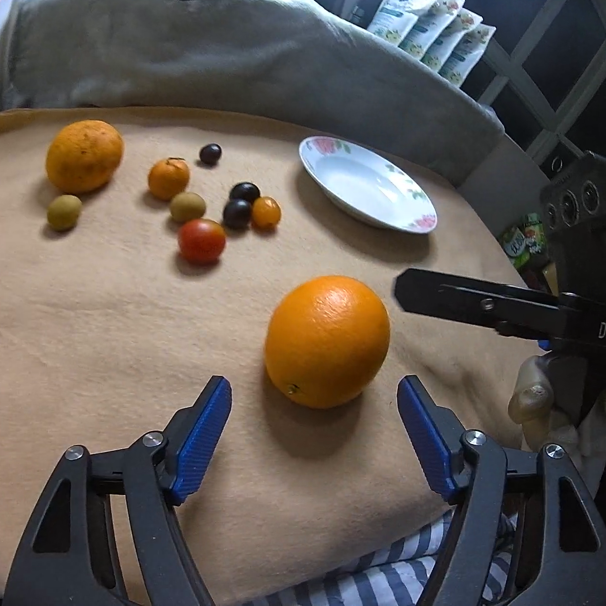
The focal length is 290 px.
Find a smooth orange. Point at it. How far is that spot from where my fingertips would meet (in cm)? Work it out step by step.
Where the fingertips would meet: pixel (314, 379), depth ≈ 13.1 cm
Smooth orange: pixel (327, 338), depth ≈ 12.3 cm
Ahead = object depth - fingertip depth = 12.3 - 13.1 = -0.8 cm
Right of the fingertips ≈ 0.5 cm
Down from the fingertips ≈ -2.0 cm
Total distance = sqrt(ahead^2 + right^2 + down^2) = sqrt((-0.8)^2 + 0.5^2 + (-2.0)^2) = 2.2 cm
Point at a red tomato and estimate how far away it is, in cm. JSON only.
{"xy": [200, 237], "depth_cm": 17.0}
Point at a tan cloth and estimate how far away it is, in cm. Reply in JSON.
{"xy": [81, 336], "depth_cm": 12.2}
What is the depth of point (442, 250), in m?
0.335
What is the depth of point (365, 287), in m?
0.145
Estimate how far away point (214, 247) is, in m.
0.178
